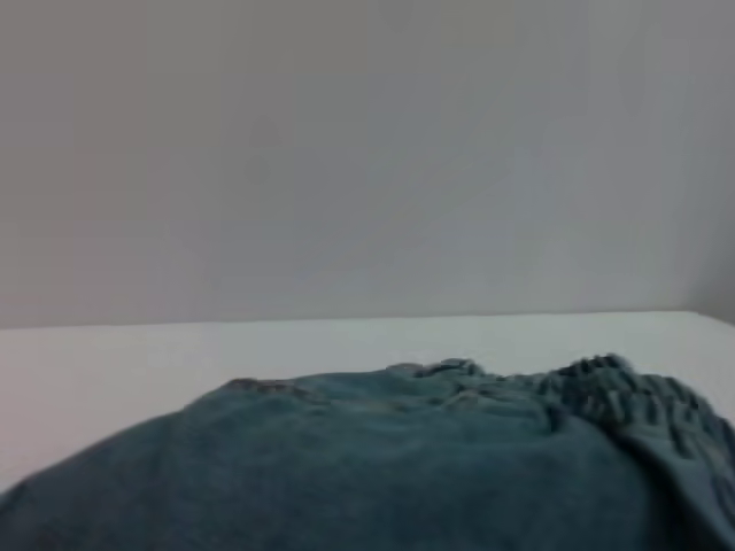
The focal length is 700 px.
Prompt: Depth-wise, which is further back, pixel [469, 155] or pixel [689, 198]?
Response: Pixel [689, 198].

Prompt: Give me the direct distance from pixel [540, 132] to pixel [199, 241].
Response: 26.9 centimetres.

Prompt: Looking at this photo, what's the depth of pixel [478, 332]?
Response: 51.6 centimetres.

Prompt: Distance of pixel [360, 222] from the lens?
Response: 46.0 centimetres.

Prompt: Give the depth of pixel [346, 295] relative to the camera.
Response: 47.6 centimetres.

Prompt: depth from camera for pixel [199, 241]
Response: 40.4 centimetres.

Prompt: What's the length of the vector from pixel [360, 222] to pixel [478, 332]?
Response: 12.9 centimetres.

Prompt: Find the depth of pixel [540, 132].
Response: 52.1 centimetres.

